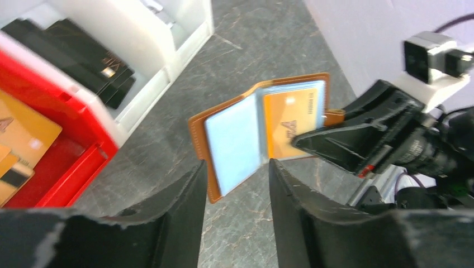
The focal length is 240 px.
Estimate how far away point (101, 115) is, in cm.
21.2
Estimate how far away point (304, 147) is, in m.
0.266
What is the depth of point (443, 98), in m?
0.240
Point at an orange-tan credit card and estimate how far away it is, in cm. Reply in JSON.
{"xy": [290, 107], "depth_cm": 24.2}
